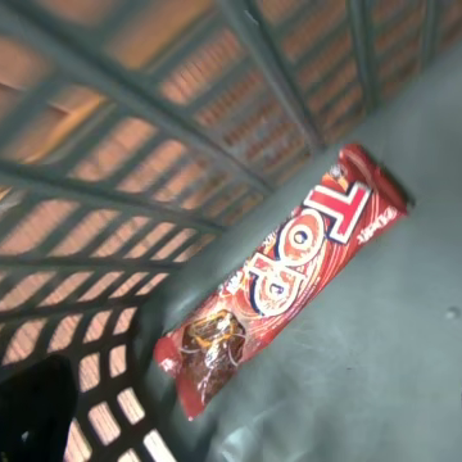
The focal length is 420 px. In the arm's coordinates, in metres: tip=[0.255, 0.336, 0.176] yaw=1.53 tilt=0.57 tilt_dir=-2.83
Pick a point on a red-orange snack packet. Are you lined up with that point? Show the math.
Red-orange snack packet: pixel (353, 205)
Spot straight below the gripper: (321, 308)
Error right in the picture ~ 0.019 m
Error up in the picture ~ 0.057 m
Picture right, in the arm's axes = (cos(yaw), sin(yaw)) = (cos(1.53), sin(1.53)) = (0.041, 0.999)
Picture up, in the arm's axes = (-sin(yaw), cos(yaw)) = (-0.999, 0.041)
Move = error right * picture right + error up * picture up = 0.019 * (0.041, 0.999) + 0.057 * (-0.999, 0.041) = (-0.056, 0.021) m
New position = tip + move = (0.255, 0.336) + (-0.056, 0.021) = (0.199, 0.357) m
Length of the move = sqrt((-0.056)**2 + 0.021**2) = 0.060 m
Lined up (within 0.02 m)? 0.060 >= 0.02, so no
